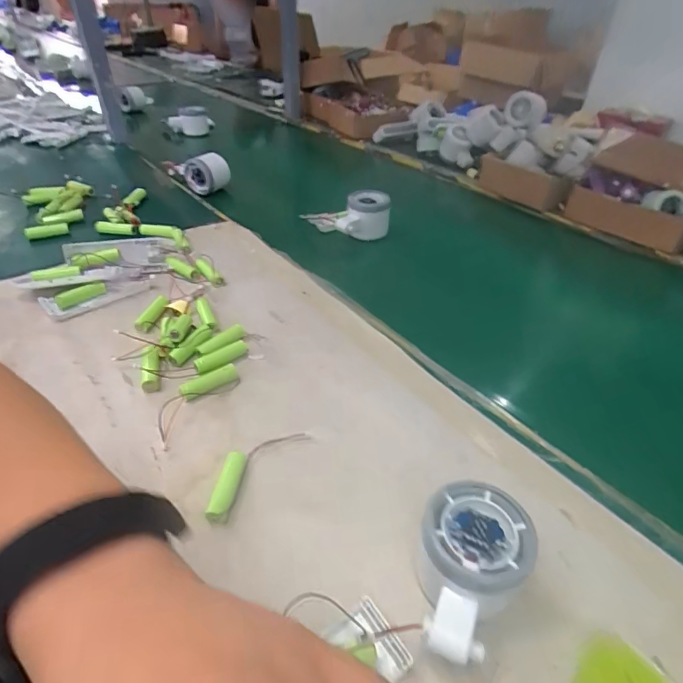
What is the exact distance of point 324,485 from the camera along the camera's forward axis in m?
0.314

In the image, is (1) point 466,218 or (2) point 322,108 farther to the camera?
(2) point 322,108

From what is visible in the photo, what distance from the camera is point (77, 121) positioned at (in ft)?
3.446

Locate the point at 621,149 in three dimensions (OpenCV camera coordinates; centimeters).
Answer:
(39.7, -27.1, 63.5)

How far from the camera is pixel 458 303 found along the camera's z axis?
799mm

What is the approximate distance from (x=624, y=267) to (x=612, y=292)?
0.038 metres

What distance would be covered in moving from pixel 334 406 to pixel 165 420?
0.133 meters

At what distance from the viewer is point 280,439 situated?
0.347 metres

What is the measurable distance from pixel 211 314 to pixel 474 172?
60.6 cm

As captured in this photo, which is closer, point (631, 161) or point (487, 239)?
point (631, 161)

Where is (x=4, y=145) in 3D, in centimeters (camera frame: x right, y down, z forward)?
(-73.0, -42.4, 97.1)

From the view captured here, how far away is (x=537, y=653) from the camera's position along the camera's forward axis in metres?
0.235

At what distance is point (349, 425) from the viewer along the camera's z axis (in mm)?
358

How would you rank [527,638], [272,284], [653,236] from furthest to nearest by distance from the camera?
[653,236], [272,284], [527,638]

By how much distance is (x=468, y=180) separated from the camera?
0.824 metres

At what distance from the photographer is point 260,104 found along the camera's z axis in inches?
55.86

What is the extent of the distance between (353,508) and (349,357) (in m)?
0.158

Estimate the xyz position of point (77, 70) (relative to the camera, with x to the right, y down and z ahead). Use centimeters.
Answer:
(-105.7, -108.5, 179.7)

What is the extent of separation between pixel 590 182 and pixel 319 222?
412mm

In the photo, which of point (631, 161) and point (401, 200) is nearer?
point (631, 161)

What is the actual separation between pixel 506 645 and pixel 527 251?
2.060ft

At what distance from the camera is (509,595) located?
0.833 ft

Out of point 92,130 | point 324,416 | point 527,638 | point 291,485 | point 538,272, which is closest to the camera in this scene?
point 527,638
